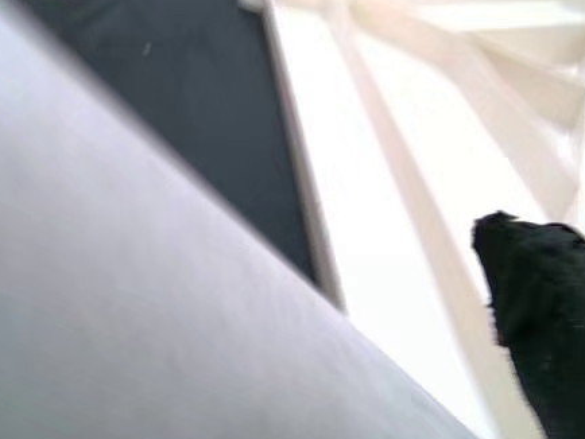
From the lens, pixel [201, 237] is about 0.07 m away.
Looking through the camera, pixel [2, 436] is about 0.06 m away.
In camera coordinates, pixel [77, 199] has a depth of 0.06 m.
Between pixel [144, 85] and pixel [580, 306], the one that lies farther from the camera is pixel [144, 85].
